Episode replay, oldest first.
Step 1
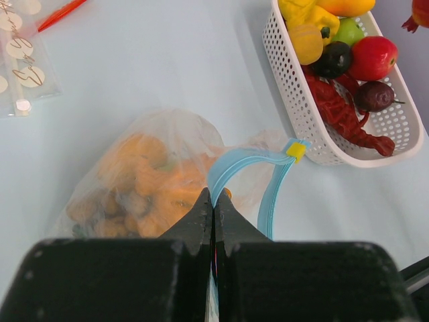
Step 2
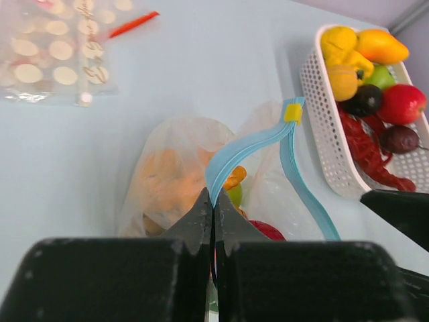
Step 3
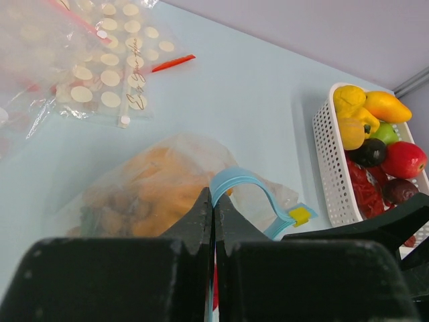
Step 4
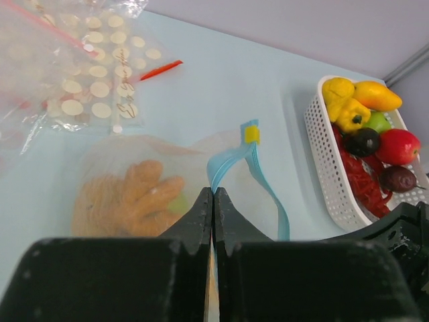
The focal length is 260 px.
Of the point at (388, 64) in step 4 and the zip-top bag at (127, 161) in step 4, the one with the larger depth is the point at (388, 64) in step 4.
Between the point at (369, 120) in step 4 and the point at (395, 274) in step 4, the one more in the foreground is the point at (395, 274) in step 4.
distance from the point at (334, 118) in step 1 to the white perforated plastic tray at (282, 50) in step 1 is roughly 0.142 m
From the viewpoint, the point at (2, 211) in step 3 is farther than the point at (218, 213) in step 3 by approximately 0.206 m.
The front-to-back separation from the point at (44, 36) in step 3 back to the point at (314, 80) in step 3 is 0.279 m.
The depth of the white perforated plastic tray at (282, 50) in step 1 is 0.430 m.
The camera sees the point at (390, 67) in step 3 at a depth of 0.759 m.
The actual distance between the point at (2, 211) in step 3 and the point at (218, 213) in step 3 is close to 0.331 m.
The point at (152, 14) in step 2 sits 0.445 m from the camera.
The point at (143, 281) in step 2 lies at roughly 0.031 m from the camera.
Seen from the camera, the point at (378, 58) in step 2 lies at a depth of 0.519 m.
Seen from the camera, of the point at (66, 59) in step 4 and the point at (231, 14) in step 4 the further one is the point at (231, 14) in step 4.
